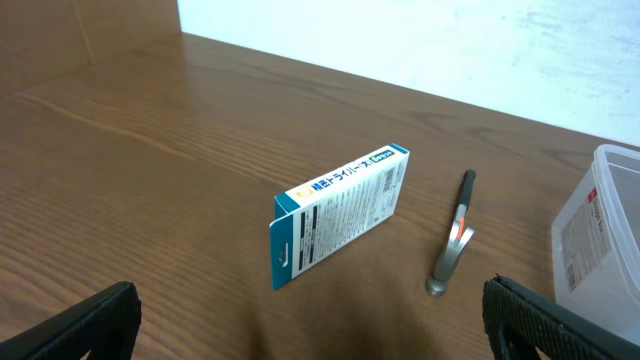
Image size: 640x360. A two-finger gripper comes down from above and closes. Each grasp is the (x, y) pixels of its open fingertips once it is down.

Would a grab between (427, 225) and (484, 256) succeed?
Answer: Yes

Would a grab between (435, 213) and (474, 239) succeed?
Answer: Yes

